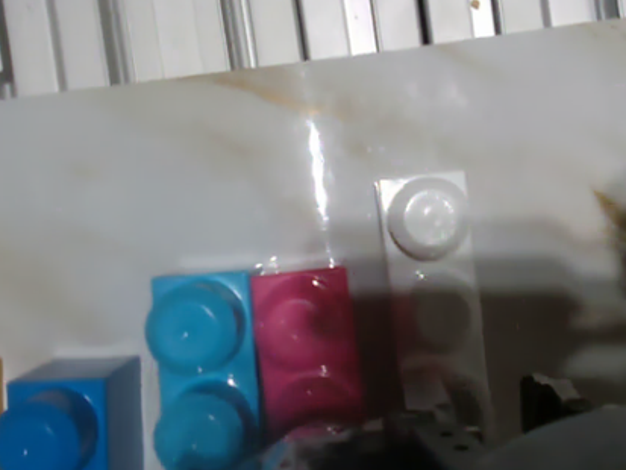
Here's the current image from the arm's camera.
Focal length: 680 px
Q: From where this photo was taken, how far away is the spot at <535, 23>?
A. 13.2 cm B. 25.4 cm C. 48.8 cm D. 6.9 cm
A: B
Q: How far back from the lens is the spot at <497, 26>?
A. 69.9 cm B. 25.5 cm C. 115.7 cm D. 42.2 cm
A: B
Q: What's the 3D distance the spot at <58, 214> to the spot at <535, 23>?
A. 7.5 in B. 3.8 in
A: A
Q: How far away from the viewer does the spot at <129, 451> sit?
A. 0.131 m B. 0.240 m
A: B
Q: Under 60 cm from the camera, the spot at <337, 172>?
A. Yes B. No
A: A
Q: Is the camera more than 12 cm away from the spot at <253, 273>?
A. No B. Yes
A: B
